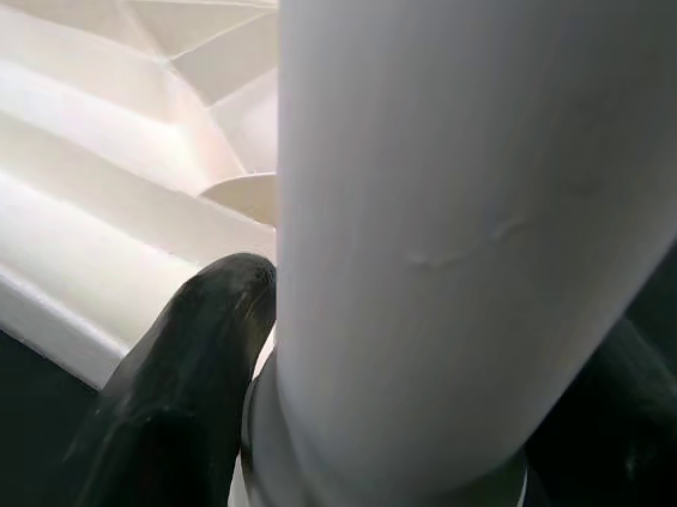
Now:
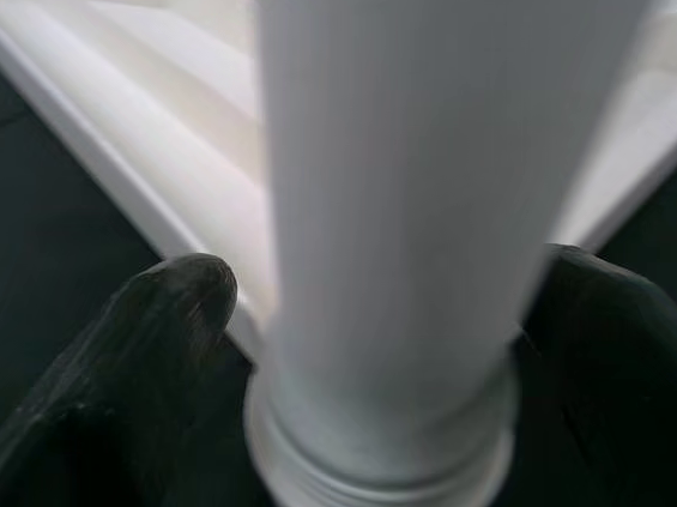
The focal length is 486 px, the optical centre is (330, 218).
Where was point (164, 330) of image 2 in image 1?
on the gripper
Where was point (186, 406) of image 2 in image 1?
on the gripper
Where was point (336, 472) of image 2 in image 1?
out of view
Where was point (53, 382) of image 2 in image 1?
on the gripper
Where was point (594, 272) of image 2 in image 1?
on the gripper
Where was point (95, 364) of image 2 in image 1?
on the gripper
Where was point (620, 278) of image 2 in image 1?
on the gripper
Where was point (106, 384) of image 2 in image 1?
on the gripper
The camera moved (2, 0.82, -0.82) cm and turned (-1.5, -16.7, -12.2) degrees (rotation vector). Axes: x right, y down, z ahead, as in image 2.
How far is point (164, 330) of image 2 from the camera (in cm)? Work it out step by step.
Match in image 1: it moves with the camera, so can't triangulate
Estimated depth ≈ 6.8 cm
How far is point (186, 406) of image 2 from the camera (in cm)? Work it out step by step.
Match in image 1: it moves with the camera, so can't triangulate
Estimated depth ≈ 7.7 cm
